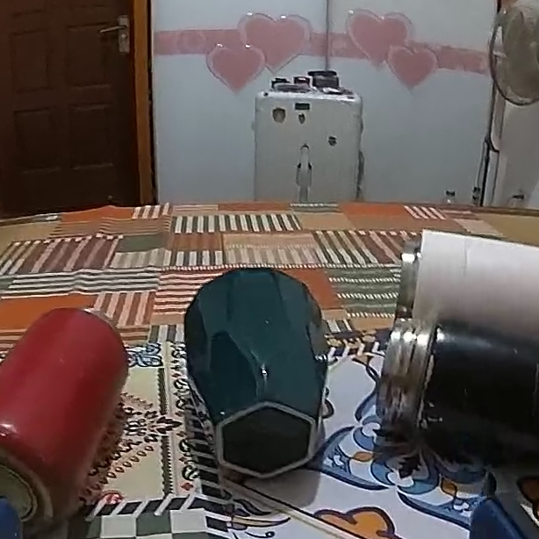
Q1. In this image, is the green tumbler near 253,326 narrower than 100 mm?
A1. yes

Q2. Looking at this photo, what's the depth of the green tumbler near 253,326? Answer in a sentence.
A2. The scene depth at the green tumbler near 253,326 is 242 mm.

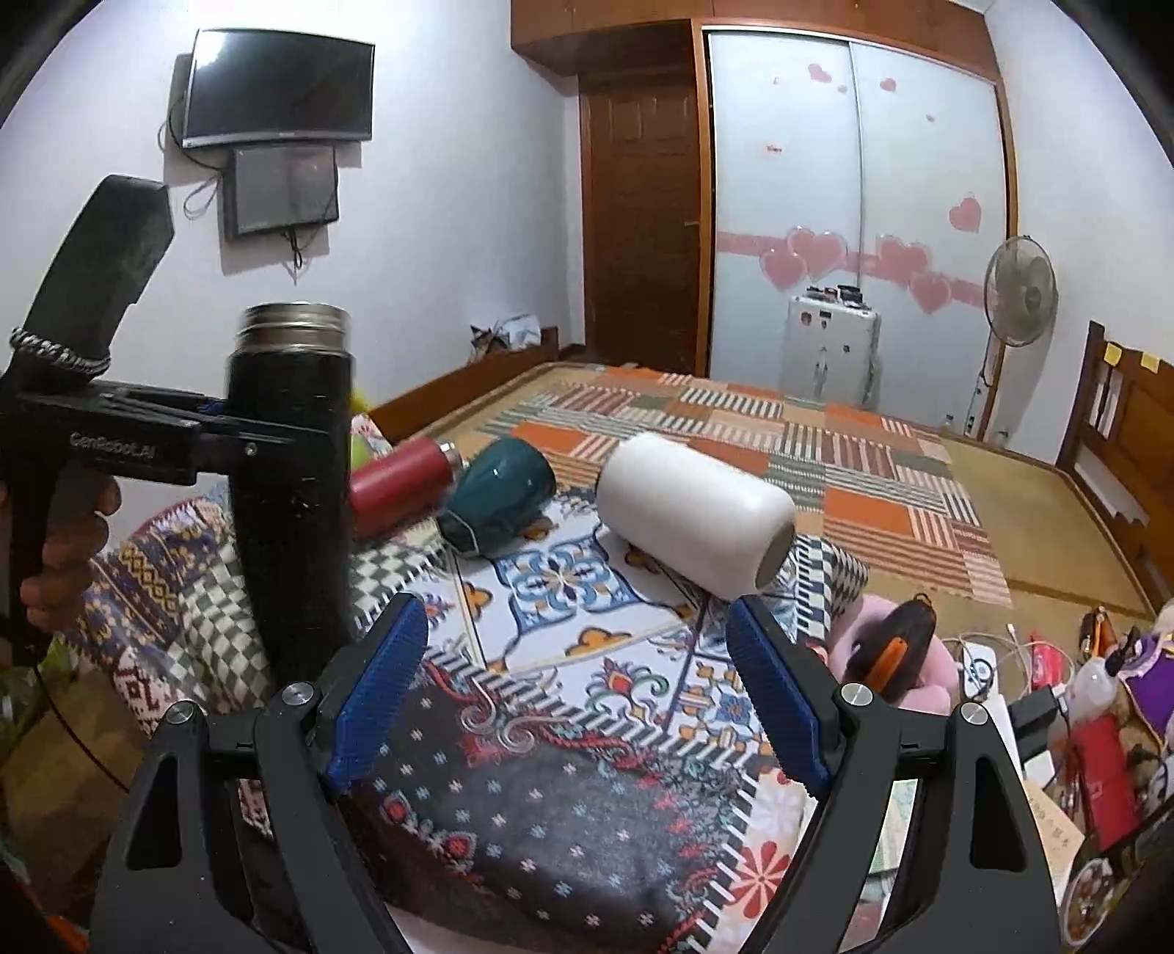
Q3. In this image, is the teal cup near 503,492 narrower than 140 mm?
A3. yes

Q4. Looking at this photo, what's the depth of the teal cup near 503,492? Answer in a sentence.
A4. The scene depth at the teal cup near 503,492 is 342 mm.

